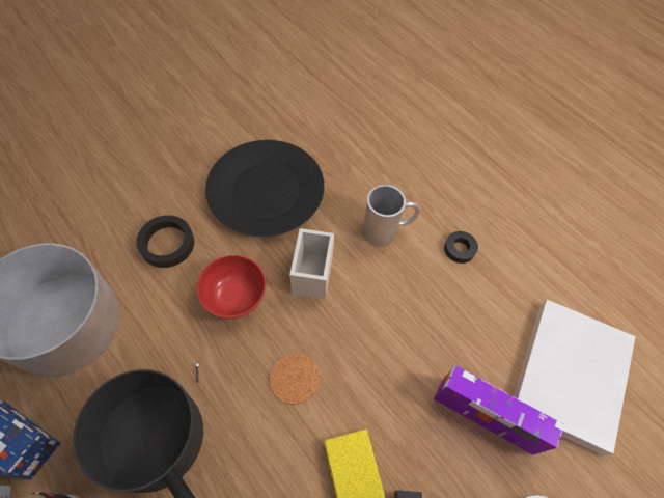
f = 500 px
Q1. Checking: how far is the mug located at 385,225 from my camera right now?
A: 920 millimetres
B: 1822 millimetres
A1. A

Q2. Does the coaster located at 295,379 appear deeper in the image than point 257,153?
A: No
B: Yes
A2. A

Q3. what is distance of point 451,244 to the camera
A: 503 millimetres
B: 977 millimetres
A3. B

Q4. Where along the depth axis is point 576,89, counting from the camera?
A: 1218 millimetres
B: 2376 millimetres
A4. A

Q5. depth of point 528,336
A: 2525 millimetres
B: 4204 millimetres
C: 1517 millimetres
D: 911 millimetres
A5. D

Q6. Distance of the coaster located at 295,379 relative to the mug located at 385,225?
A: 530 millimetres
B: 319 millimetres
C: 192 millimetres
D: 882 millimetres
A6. B

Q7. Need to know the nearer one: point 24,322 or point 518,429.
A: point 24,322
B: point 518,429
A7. B

